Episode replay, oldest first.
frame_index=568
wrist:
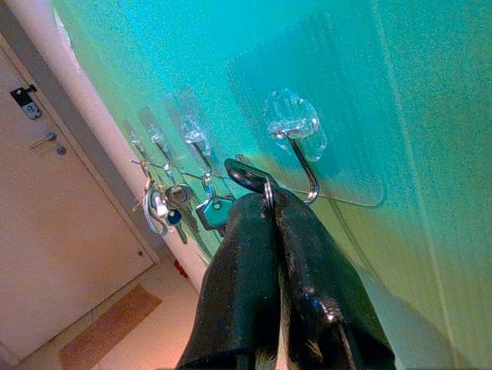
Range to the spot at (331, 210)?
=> 10.6 cm
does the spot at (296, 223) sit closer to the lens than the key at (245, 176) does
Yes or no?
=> Yes
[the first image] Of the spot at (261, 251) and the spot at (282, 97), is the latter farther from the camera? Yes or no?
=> Yes
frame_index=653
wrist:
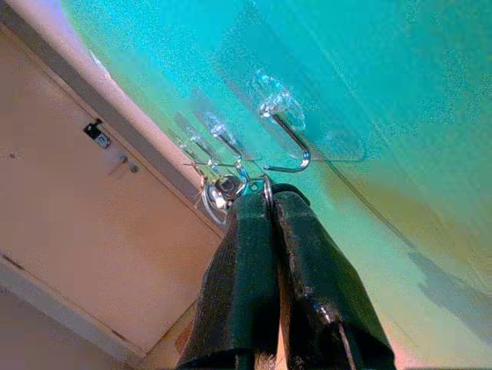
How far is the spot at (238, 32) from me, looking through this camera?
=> 8.7 cm
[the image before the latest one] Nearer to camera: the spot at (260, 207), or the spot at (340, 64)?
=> The spot at (340, 64)
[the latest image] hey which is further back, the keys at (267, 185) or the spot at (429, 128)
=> The keys at (267, 185)
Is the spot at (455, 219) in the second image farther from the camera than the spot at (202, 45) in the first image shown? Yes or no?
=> No
